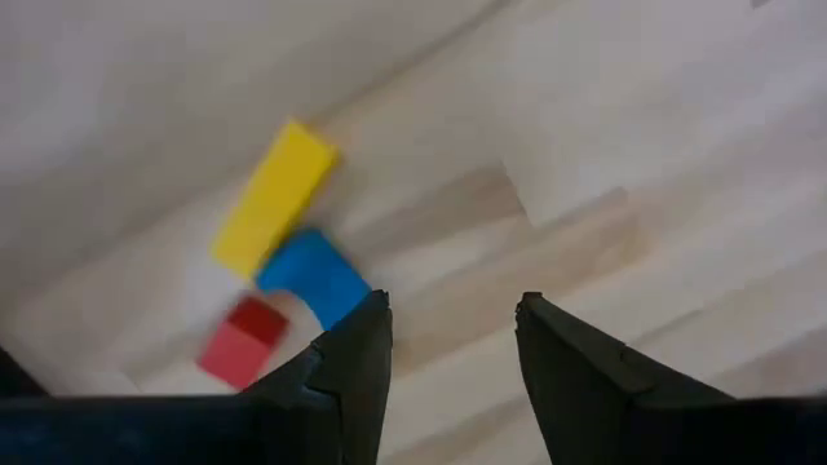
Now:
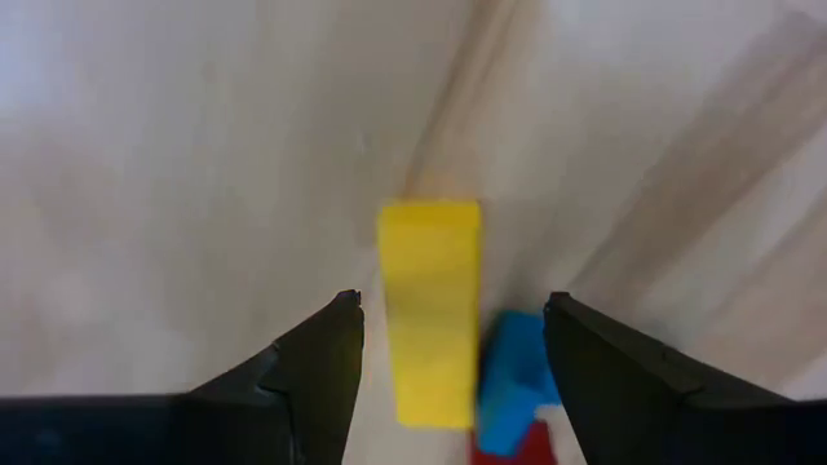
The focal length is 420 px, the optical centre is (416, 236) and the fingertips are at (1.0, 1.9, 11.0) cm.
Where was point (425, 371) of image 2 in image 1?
[245, 229]
